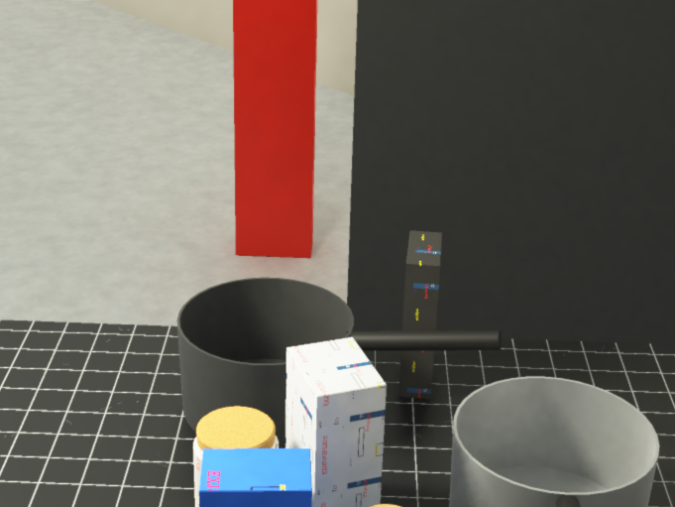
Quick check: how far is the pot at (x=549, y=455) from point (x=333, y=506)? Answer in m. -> 0.27
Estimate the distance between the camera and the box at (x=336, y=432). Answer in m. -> 1.16
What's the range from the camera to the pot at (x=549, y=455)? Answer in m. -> 1.33
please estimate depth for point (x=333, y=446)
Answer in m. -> 1.16
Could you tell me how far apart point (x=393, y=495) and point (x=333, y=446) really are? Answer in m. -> 0.16
